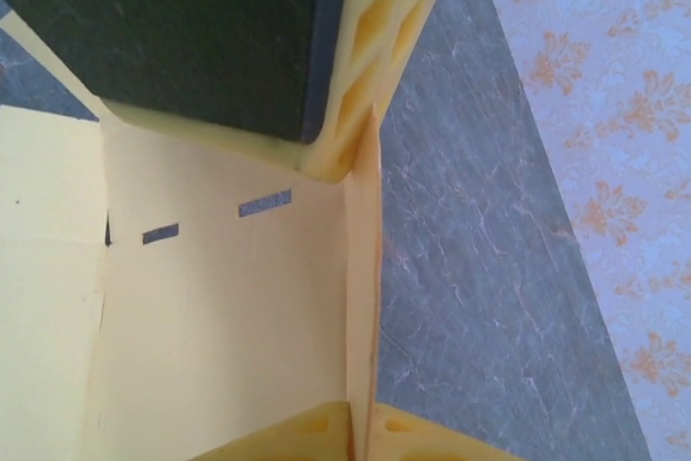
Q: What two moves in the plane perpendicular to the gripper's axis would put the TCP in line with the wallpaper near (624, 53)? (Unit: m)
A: The gripper should go 0.221 m right and 0.053 m up.
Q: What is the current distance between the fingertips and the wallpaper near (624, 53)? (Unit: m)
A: 0.416 m away.
